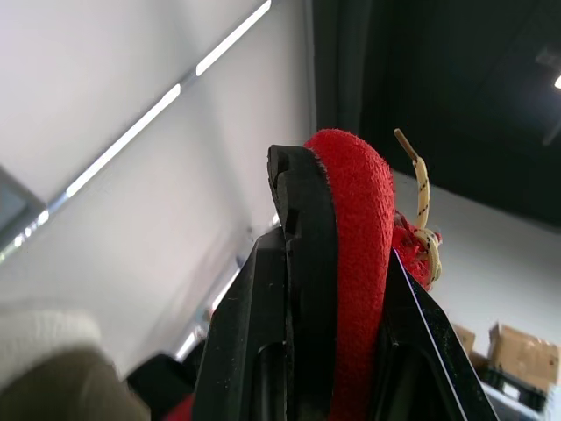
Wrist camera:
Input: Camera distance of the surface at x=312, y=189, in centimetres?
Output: 6.9 cm
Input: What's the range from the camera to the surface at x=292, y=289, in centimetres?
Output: 6.4 cm
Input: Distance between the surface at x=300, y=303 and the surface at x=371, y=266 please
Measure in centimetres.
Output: 1.4 cm
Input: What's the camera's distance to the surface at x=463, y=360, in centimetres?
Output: 5.6 cm
